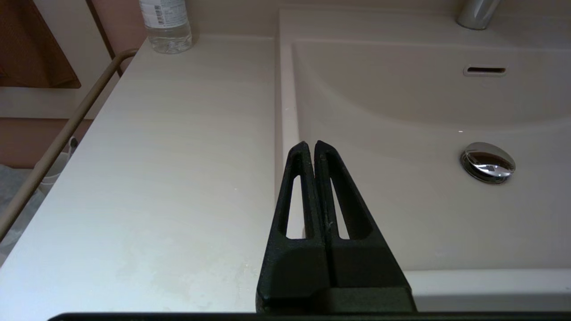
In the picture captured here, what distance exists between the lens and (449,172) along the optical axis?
1.380ft

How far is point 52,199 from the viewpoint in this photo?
290 mm

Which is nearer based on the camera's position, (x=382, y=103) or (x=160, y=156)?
(x=160, y=156)

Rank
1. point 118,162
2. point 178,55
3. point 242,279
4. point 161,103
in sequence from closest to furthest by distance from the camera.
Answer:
point 242,279 → point 118,162 → point 161,103 → point 178,55

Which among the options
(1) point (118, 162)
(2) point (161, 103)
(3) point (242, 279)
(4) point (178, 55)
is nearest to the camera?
(3) point (242, 279)

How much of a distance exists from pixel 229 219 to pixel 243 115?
15.8 cm

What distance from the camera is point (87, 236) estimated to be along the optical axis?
0.867ft

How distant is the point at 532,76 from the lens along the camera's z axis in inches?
16.73

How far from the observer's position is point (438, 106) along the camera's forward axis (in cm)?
46.1

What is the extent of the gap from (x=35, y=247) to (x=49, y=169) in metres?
0.145

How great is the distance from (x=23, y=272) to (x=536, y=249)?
20.80 inches

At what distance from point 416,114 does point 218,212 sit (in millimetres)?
359

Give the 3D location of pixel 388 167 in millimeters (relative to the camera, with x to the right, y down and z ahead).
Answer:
(149, 2, 414)

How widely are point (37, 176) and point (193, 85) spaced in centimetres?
22.3

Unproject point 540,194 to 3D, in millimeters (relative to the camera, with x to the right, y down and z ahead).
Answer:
(349, 38, 390)

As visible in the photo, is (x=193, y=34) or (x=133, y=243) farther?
(x=193, y=34)

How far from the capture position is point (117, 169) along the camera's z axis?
1.037 feet

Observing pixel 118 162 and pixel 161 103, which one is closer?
pixel 118 162

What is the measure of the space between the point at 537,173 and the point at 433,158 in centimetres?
14.3

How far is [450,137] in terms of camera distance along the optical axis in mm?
469

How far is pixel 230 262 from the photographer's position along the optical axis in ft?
0.834

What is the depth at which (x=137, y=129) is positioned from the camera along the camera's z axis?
1.176 feet

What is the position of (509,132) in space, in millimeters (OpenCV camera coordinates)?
(364, -57, 463)
